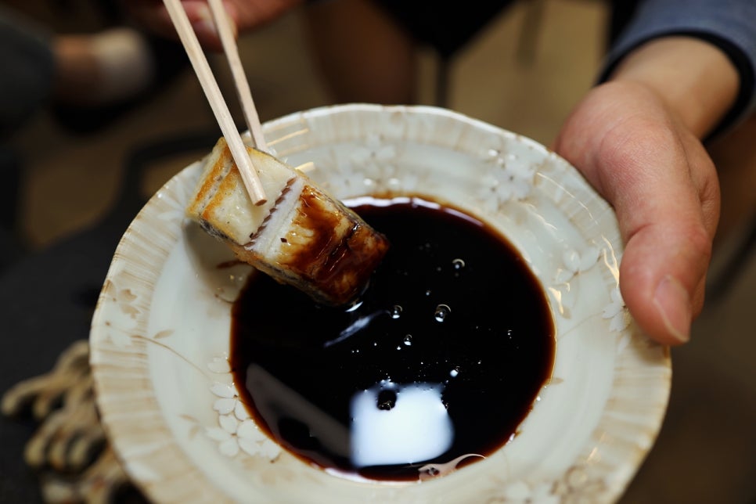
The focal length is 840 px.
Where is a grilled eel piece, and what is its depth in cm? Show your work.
Location: (288, 227)
Edges: (200, 177), (369, 275)
Apparent span = sqrt((369 - 200)^2 + (275 - 177)^2) = 195 px
Physical span: about 5.0 cm
Distance from the camera = focal length * physical span / apparent span = 840 * 5.0 / 195 = 21.5 cm
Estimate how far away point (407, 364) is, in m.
0.220
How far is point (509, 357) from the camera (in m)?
0.219
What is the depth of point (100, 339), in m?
0.194
